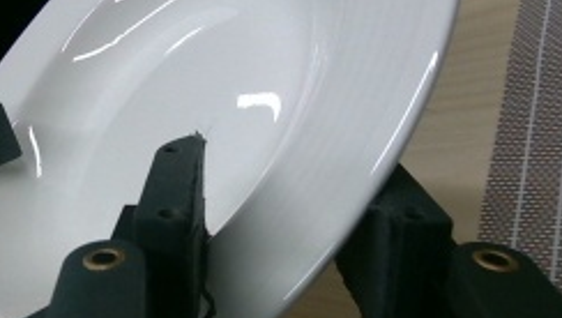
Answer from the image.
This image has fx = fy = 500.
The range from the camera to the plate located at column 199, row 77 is 7 in.
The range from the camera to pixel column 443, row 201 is 8 in.
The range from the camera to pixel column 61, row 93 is 8 in.
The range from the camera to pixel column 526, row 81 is 9 in.
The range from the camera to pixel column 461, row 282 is 3 in.
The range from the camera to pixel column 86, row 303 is 2 in.
